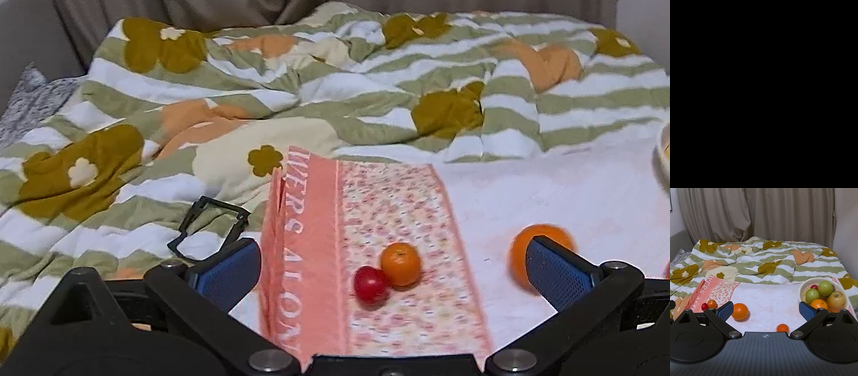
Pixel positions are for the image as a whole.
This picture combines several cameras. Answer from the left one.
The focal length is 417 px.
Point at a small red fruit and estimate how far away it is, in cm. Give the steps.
Position in the image: (370, 285)
Edge pixels: (354, 293), (386, 277)
Apparent size = √((386 - 354)² + (293 - 277)²) = 36 px
True size ≈ 2.9 cm
Distance = focal length × true size / apparent size = 417 × 2.9 / 36 = 33.6 cm
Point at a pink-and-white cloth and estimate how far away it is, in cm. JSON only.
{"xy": [392, 204], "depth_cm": 42.4}
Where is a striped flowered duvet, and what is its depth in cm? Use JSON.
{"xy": [337, 82], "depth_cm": 94.6}
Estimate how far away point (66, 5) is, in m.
1.087
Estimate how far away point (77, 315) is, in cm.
7.2
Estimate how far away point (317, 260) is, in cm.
36.8
